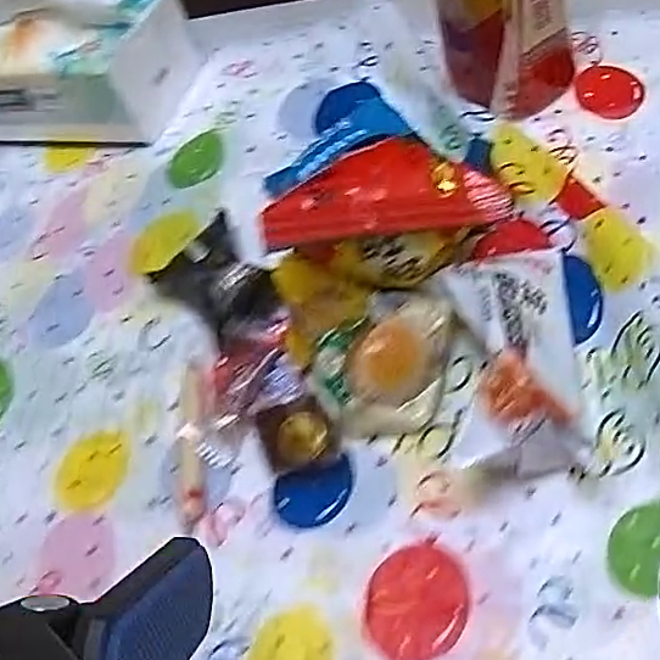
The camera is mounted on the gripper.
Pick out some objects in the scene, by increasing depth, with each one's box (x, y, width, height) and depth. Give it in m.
white snack packet: [434, 250, 161, 226], 0.350 m
red snack packet: [259, 138, 255, 112], 0.385 m
red snack packet: [466, 217, 88, 44], 0.455 m
blue snack packet: [264, 94, 149, 103], 0.480 m

